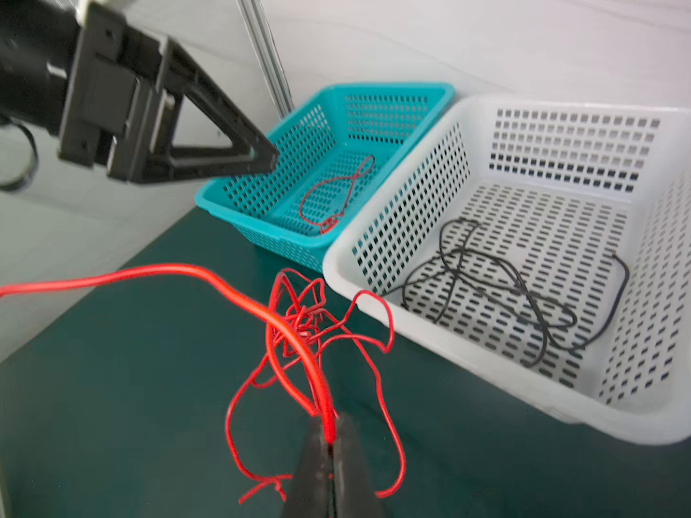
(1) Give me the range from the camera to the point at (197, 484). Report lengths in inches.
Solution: Depth: 12.3 inches.
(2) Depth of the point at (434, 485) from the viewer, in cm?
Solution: It's roughly 27.2 centimeters from the lens.
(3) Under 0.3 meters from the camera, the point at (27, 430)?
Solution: nope
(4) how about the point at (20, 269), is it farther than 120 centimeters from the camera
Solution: nope
